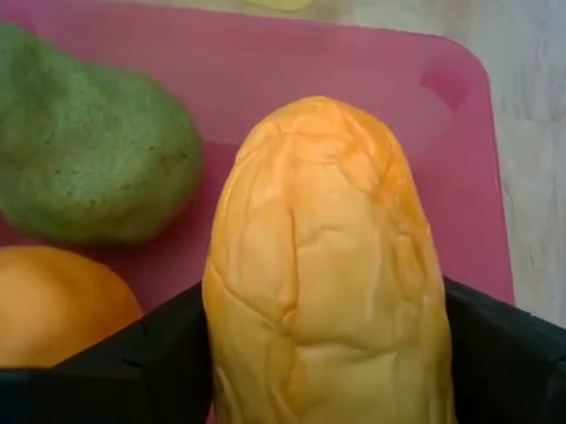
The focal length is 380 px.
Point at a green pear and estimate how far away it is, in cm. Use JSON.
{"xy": [57, 141], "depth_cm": 11.2}
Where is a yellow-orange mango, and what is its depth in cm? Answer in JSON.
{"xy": [322, 271], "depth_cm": 7.1}
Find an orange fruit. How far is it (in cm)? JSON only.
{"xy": [4, 307], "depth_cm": 9.2}
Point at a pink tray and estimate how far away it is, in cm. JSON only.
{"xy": [458, 84], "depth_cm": 20.8}
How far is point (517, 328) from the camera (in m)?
0.067
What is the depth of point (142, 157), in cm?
12.5
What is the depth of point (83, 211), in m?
0.122
